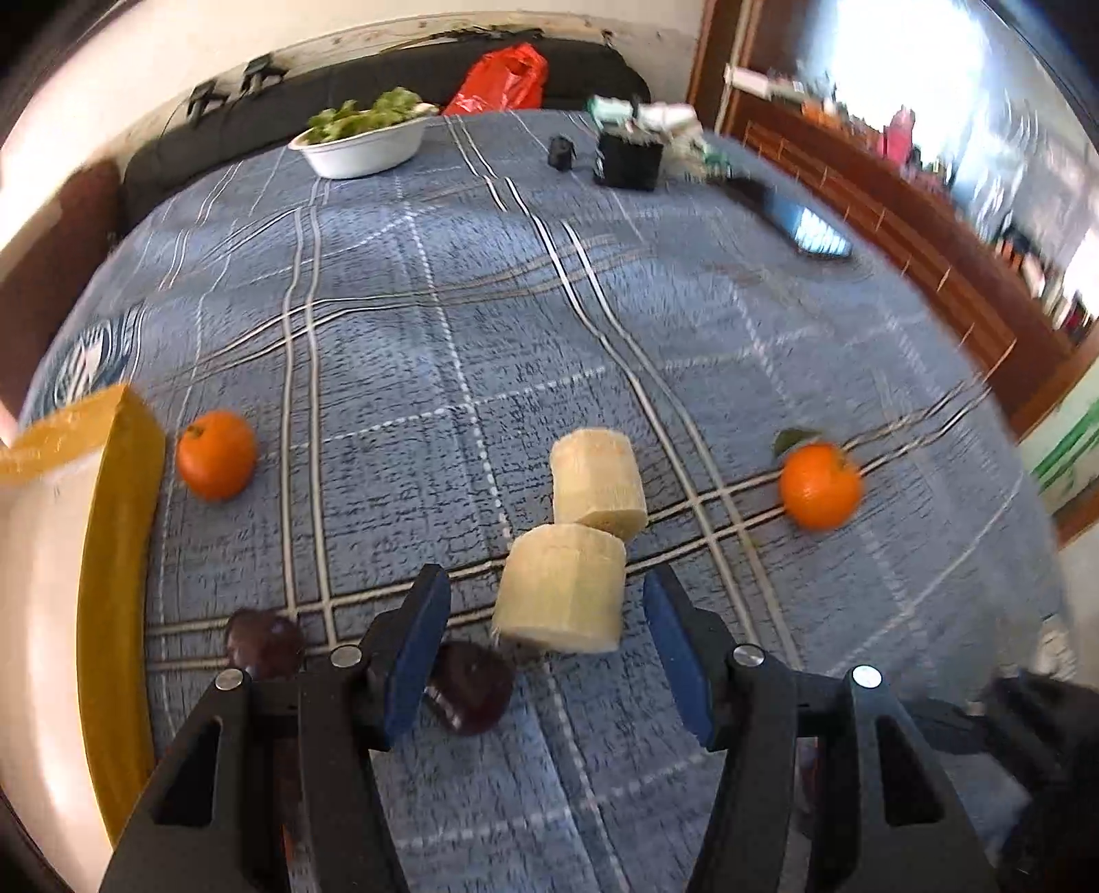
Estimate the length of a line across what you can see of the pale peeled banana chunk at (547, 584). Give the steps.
Real size ≈ 3.4 cm
Opposite edges: (501, 578), (623, 595)
Size in the image = √((623 − 501)² + (595 − 578)²) = 123 px
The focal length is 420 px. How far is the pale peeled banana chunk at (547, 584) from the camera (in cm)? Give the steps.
Distance = focal length × real size / size in the image = 420 × 3.4 / 123 = 11.6 cm
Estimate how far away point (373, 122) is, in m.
0.275
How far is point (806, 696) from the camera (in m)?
0.062
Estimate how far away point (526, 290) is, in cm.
21.7
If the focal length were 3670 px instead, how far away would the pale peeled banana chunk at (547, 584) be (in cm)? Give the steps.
Distance = focal length × real size / size in the image = 3670 × 3.4 / 123 = 101.4 cm
